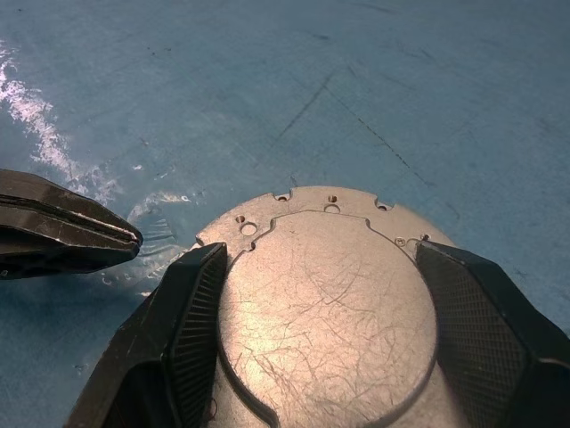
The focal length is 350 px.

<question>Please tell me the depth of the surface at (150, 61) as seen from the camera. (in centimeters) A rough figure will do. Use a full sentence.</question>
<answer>The distance from the camera to the surface at (150, 61) is 23 cm.</answer>
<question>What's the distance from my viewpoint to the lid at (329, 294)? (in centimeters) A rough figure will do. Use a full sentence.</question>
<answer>The depth at the lid at (329, 294) is 9 cm.</answer>
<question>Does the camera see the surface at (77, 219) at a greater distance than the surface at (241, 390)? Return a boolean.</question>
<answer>true</answer>
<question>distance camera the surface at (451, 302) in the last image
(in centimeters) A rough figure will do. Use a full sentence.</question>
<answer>The surface at (451, 302) in the last image lies at roughly 8 cm from the camera.</answer>
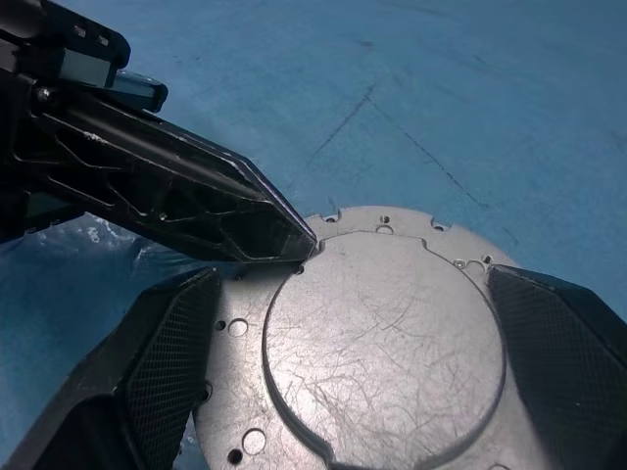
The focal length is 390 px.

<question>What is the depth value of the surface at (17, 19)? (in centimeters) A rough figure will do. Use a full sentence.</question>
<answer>From the lens, the surface at (17, 19) is about 8 cm away.</answer>
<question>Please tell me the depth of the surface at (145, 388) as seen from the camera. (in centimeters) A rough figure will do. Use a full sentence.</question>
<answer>From the viewpoint of this photo, the surface at (145, 388) is 6 cm away.</answer>
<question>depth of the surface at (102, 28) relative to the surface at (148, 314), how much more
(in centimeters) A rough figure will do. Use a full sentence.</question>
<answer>Relative to the camera, the surface at (102, 28) is deeper than the surface at (148, 314) by 3 cm.</answer>
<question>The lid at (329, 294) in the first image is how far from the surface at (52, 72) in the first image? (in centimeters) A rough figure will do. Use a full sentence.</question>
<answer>The vector from the surface at (52, 72) in the first image to the lid at (329, 294) in the first image has a length of 24 cm.</answer>
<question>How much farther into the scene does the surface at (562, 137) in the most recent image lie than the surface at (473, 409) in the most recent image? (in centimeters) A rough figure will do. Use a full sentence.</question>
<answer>The depth offset of the surface at (562, 137) in the most recent image relative to the surface at (473, 409) in the most recent image is 10 cm.</answer>
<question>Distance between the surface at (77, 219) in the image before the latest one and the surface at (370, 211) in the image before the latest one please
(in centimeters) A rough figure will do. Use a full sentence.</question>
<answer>In the real scene, the surface at (77, 219) in the image before the latest one and the surface at (370, 211) in the image before the latest one are separated by 9 cm, point to point.</answer>
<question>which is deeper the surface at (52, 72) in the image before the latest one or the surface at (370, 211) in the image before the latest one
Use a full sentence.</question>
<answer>When the surface at (52, 72) in the image before the latest one and the surface at (370, 211) in the image before the latest one are compared by camera distance, the farther is the surface at (52, 72) in the image before the latest one.</answer>
